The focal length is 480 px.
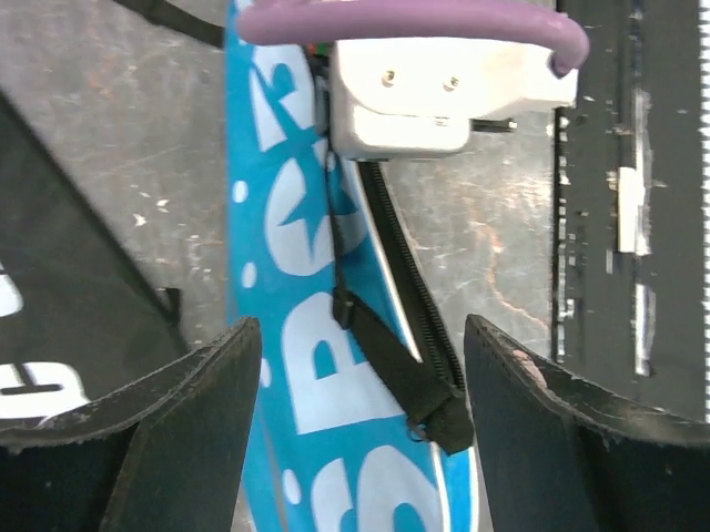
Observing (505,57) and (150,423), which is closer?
(150,423)

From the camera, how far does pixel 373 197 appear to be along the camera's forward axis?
23.7cm

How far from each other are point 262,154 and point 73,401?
0.247m

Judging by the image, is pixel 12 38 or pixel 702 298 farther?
pixel 12 38

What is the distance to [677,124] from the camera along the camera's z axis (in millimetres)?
381

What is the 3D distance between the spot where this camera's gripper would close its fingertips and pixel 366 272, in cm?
8.5

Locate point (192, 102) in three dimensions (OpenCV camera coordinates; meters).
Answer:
(-0.142, -0.144, 0.424)

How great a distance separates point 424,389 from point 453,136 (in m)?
0.103

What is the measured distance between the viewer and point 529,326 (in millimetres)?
383

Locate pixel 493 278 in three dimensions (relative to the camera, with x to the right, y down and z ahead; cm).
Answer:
(11.3, 1.0, 38.9)

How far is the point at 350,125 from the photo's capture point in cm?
14.7

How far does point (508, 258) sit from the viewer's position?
38.9cm

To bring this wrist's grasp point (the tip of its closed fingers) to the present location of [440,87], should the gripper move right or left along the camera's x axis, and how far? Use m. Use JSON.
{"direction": "right", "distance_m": 0.024}

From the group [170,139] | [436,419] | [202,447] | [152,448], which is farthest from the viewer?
[170,139]

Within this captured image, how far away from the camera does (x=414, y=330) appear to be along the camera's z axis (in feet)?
0.683

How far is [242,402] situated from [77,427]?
2.30 inches

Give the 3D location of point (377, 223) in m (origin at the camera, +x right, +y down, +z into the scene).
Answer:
(0.011, -0.021, 0.231)

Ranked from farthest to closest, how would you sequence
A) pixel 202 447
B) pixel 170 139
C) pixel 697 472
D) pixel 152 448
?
pixel 170 139
pixel 202 447
pixel 152 448
pixel 697 472

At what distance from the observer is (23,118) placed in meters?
0.437

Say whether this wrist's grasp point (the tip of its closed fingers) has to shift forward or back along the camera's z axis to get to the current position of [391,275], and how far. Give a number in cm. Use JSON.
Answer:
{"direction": "forward", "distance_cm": 7.2}

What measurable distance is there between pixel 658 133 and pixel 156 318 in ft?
1.428

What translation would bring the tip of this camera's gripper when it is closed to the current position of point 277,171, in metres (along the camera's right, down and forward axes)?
(-0.052, -0.081, 0.167)

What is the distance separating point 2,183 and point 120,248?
112mm

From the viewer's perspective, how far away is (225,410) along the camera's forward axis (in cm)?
11.1

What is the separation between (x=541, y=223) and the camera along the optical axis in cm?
38.8

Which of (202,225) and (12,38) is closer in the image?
(202,225)

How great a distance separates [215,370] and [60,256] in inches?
14.33
